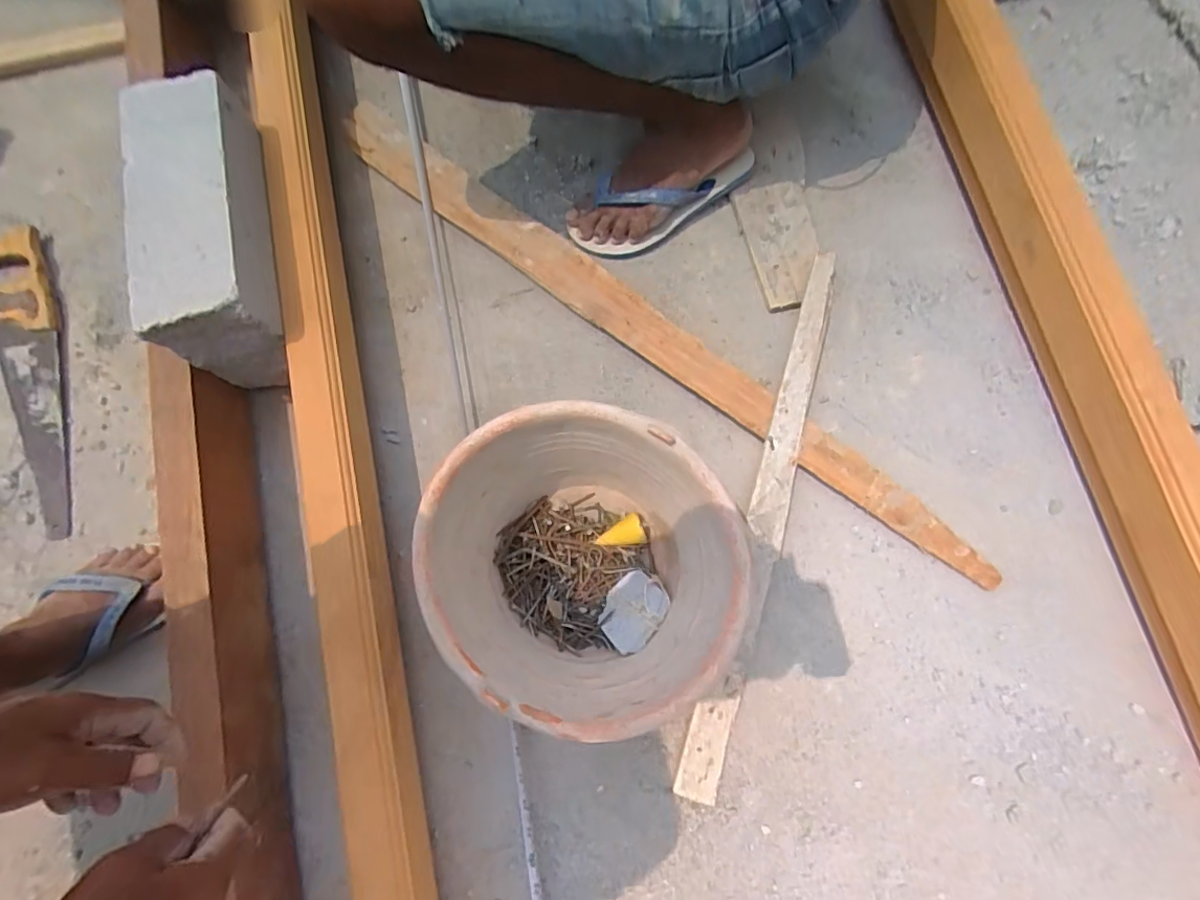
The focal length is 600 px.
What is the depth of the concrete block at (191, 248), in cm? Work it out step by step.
Edge pixels: (199, 69), (238, 385)
Physical size ≈ 34.5 cm
Apparent size = √((238 − 199)² + (385 − 69)²) = 318 px
Depth = focal length × physical size / apparent size = 600 × 34.5 / 318 = 65.1 cm
